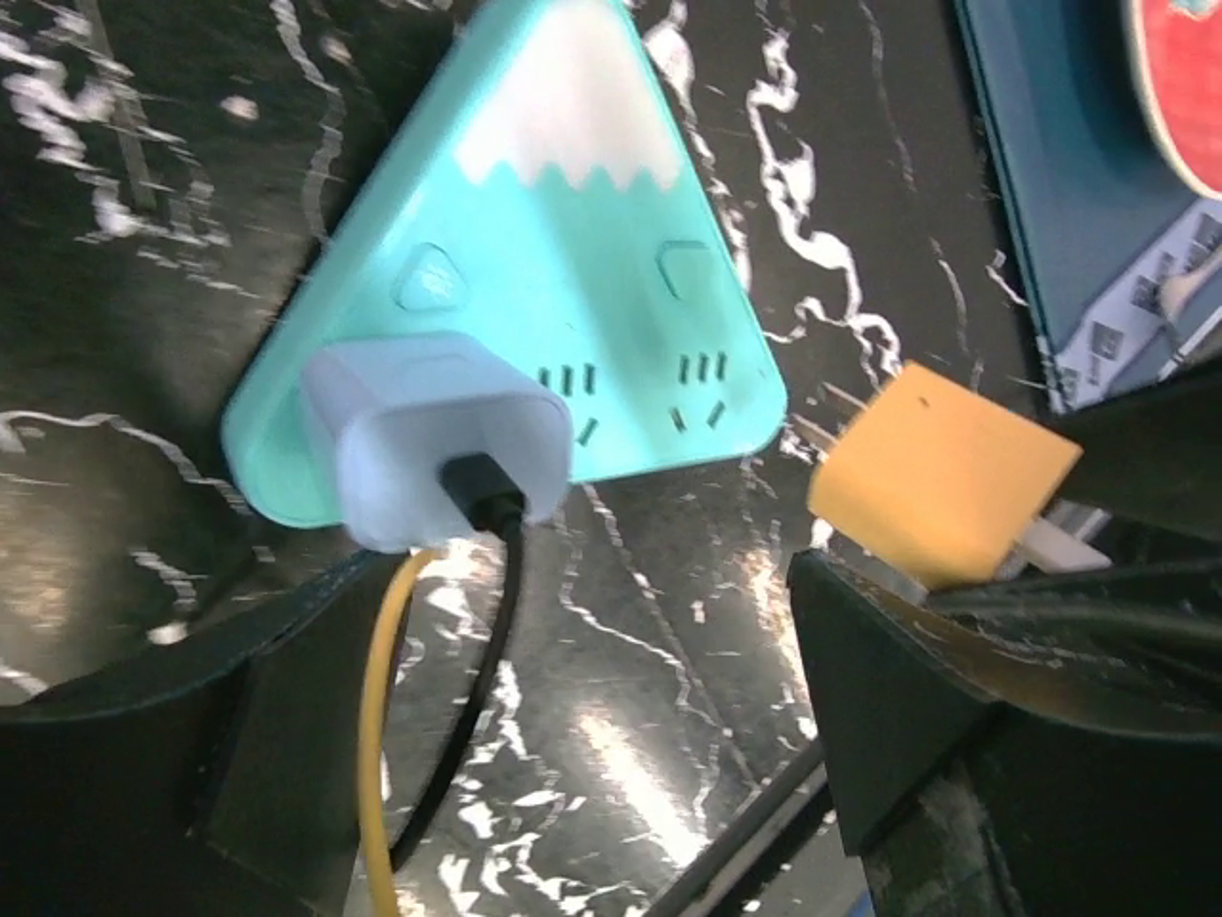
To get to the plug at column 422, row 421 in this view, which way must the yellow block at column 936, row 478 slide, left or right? left
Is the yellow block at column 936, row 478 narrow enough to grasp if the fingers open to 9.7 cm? Yes
